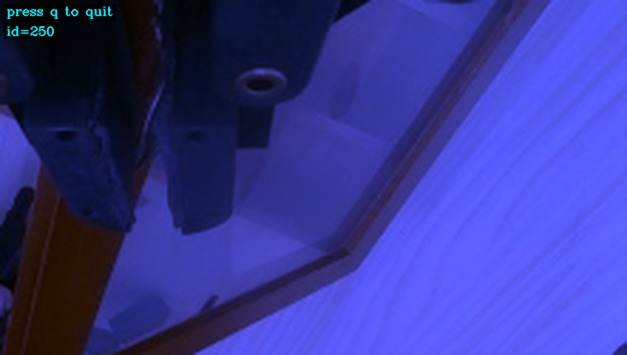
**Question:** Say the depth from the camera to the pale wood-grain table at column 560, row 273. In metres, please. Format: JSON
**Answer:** {"value_m": 0.389}

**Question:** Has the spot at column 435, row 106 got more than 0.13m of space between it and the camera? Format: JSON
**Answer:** {"value": true}

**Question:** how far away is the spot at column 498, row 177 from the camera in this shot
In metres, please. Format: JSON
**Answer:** {"value_m": 0.355}

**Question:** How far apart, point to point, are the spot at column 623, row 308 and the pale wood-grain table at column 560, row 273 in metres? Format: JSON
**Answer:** {"value_m": 0.047}

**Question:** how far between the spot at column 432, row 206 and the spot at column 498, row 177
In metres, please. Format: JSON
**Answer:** {"value_m": 0.038}

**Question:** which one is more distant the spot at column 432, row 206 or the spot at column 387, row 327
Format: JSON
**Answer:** {"value": "spot at column 387, row 327"}

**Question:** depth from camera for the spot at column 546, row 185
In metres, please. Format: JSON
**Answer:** {"value_m": 0.355}

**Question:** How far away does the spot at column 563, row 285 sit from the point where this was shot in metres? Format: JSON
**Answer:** {"value_m": 0.393}

